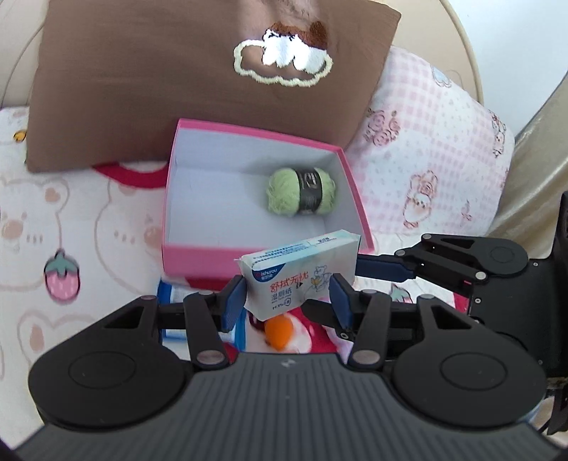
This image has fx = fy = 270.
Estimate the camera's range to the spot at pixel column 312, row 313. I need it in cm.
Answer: 14.8
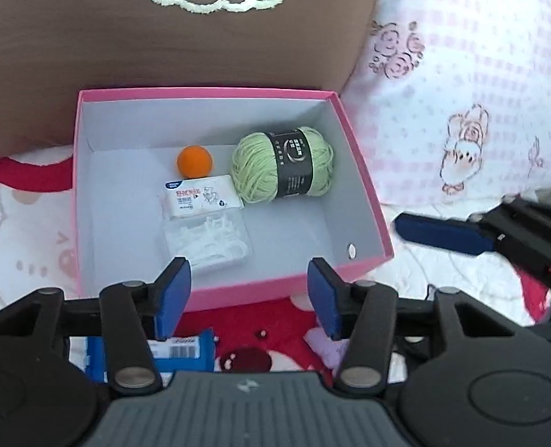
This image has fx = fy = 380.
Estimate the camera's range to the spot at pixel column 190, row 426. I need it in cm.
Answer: 5.2
